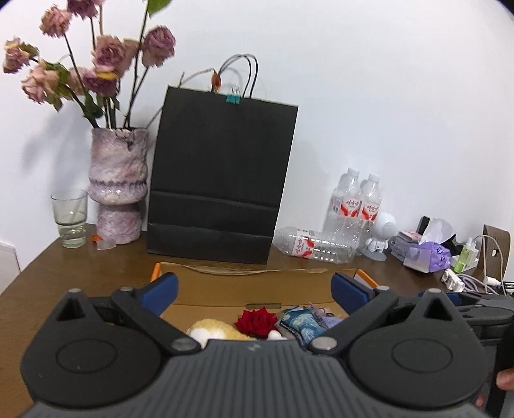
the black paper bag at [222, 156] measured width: 0.254m
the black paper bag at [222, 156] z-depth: 0.439m
